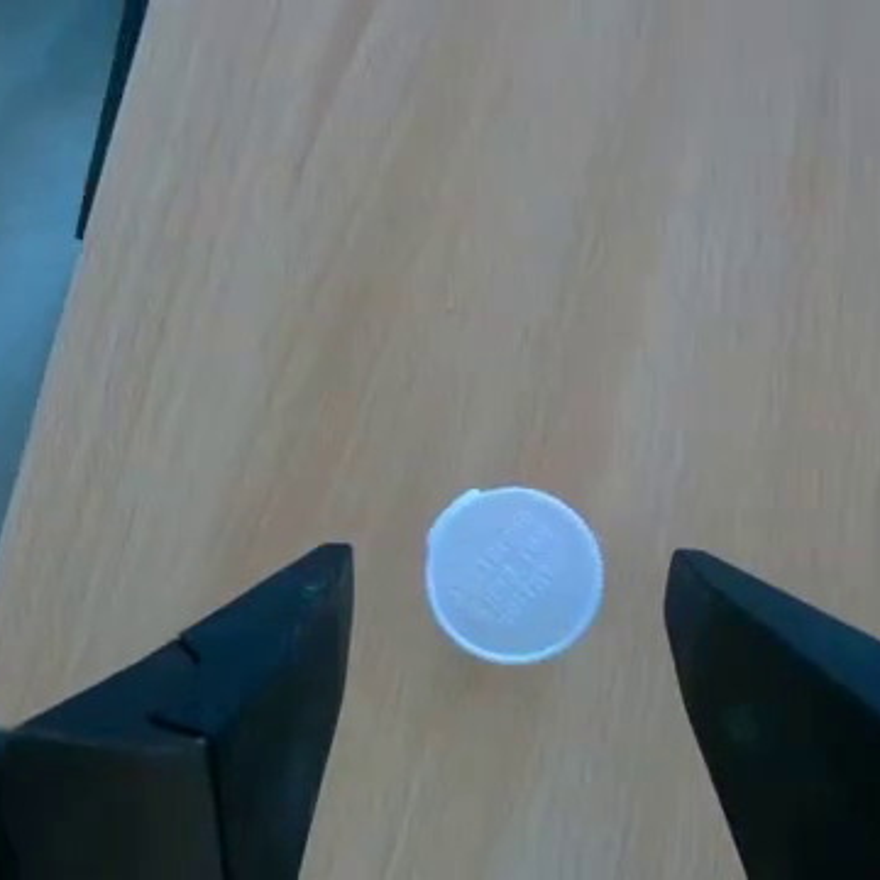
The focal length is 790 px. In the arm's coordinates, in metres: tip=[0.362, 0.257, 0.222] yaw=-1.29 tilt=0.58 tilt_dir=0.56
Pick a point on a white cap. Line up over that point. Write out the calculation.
White cap: at (512, 575)
Going straight down, the gripper lands at: (521, 587)
Offset right in the image ≈ -0.002 m
Offset up in the image ≈ 0.002 m
Image right, in the arm's axes = (cos(yaw), sin(yaw)) = (cos(-1.29), sin(-1.29)) = (0.277, -0.961)
Image up, in the arm's axes = (-sin(yaw), cos(yaw)) = (0.961, 0.277)
Move = offset right · image right + offset up · image up = -0.002 · (0.277, -0.961) + 0.002 · (0.961, 0.277) = (0.001, 0.002) m
New position = tip + move = (0.362, 0.257) + (0.001, 0.002) = (0.363, 0.259) m
Length of the move = √(0.001² + 0.002²) = 0.002 m
Lined up already (within 0.02 m)? 0.002 < 0.02, so yes
